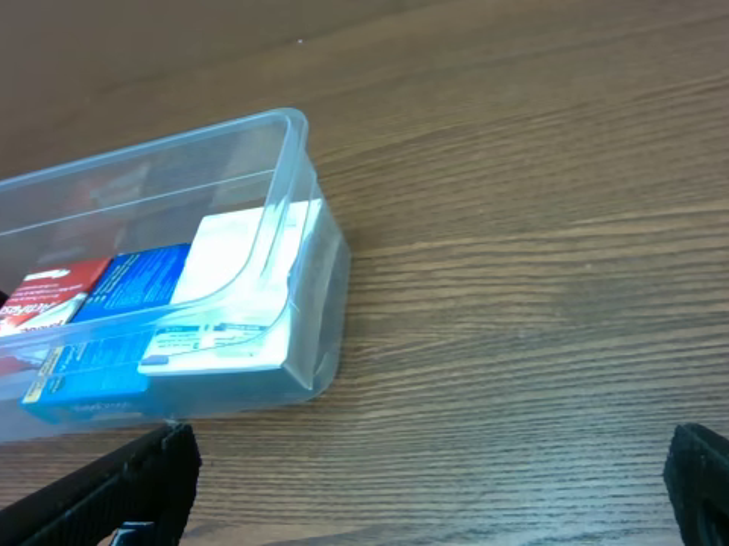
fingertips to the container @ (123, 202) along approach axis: 22.5 cm
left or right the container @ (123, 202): left
